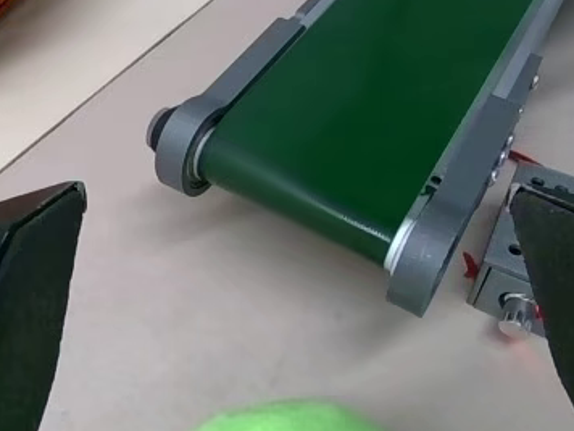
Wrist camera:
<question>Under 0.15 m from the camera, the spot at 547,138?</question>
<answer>No</answer>
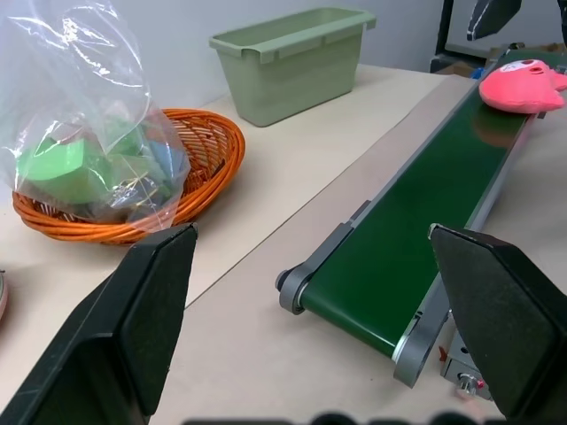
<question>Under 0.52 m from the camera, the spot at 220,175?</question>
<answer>Yes</answer>
